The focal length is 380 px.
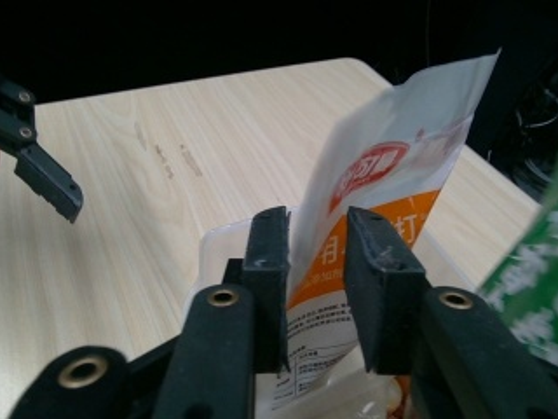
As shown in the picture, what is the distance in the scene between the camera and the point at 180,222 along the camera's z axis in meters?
0.325

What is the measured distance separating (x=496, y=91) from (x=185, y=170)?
1228 millimetres

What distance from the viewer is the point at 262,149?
15.85 inches

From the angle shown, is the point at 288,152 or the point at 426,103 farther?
the point at 288,152

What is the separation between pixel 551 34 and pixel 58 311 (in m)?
1.338

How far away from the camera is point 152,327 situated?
261mm

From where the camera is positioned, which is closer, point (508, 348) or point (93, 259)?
point (508, 348)

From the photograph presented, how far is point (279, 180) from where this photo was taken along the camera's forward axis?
1.227ft

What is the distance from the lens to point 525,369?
4.9 centimetres

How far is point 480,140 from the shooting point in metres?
1.323

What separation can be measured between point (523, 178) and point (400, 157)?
5.281ft

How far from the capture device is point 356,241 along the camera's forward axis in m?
0.089

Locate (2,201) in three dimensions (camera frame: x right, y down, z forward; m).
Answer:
(-0.231, -0.007, 0.314)

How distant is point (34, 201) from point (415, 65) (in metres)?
1.360

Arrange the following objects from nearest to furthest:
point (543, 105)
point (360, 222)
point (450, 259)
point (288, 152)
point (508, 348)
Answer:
point (508, 348), point (360, 222), point (450, 259), point (288, 152), point (543, 105)

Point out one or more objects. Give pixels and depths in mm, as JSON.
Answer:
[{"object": "white-and-orange pouch", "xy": [386, 184], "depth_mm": 123}]

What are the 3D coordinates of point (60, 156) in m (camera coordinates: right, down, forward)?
(-0.207, -0.051, 0.357)

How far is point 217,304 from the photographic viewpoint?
0.065 meters
